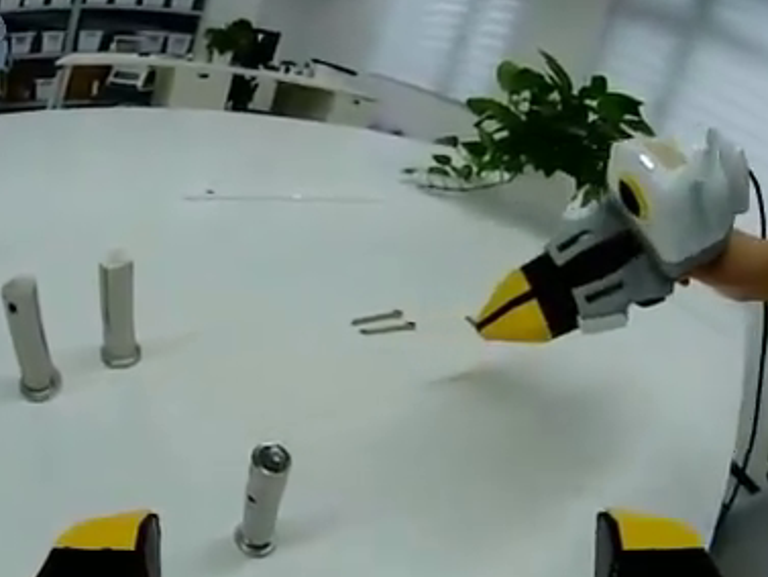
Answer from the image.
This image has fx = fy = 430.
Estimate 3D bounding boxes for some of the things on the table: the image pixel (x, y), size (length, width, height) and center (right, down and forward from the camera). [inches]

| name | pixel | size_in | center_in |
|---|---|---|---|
| metal cylinder | [269, 463] | [0.6, 0.4, 2.5] | [-1.8, 3.2, 5.6] |

